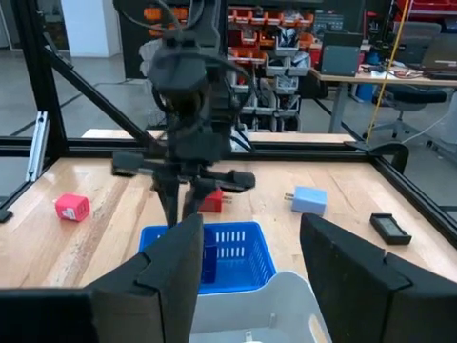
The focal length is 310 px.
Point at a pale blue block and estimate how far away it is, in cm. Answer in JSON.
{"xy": [309, 201], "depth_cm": 51.0}
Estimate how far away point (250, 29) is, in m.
2.040
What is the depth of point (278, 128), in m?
2.243
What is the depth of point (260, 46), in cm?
207.7
